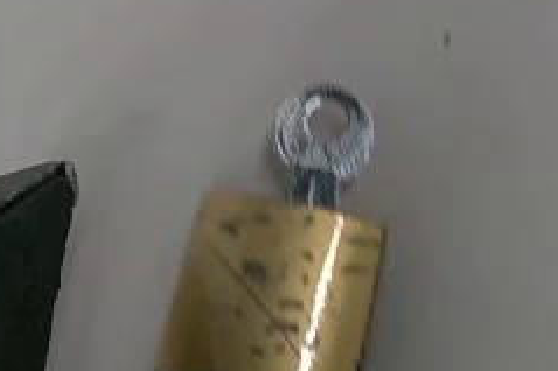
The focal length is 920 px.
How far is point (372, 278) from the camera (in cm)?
10.1
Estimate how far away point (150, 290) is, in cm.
10.3
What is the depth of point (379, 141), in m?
0.11
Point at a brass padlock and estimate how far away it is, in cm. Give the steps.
Location: (269, 316)
Opposite edges: (174, 305), (364, 343)
Size in the image = √((364 − 174)² + (343 − 305)²) = 194 px
Actual size ≈ 2.1 cm
Distance = focal length × actual size ÷ size in the image = 920 × 2.1 ÷ 194 = 10.0 cm
